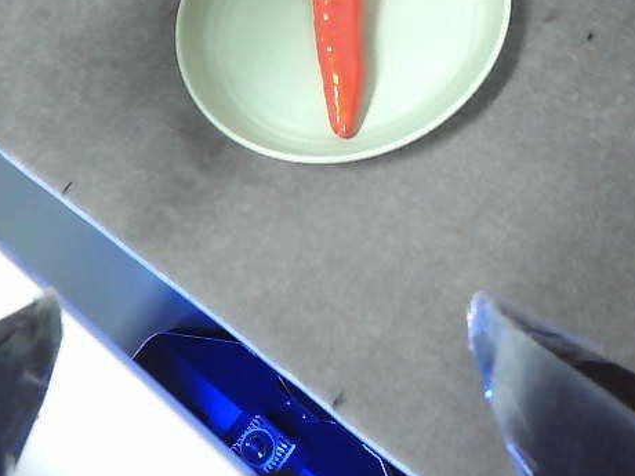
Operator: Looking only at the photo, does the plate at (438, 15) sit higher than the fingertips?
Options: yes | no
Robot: yes
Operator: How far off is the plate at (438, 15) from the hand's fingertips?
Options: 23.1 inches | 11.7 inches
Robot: 11.7 inches
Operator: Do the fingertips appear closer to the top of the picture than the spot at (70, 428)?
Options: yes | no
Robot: yes
